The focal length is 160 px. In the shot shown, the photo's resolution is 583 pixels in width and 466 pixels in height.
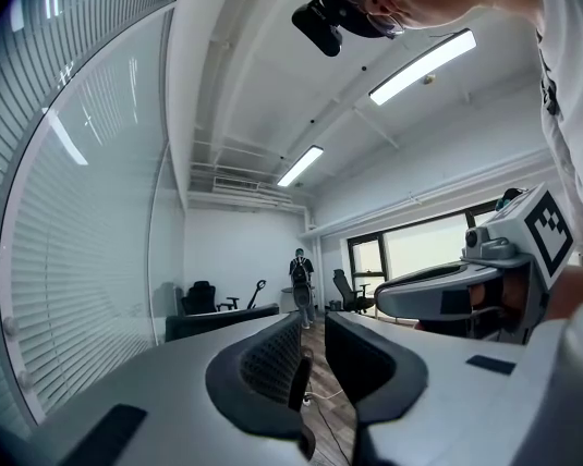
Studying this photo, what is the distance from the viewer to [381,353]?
0.185ft

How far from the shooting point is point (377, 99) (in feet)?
4.01

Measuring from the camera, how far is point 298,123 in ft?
6.93

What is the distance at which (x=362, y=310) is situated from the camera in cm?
253.4
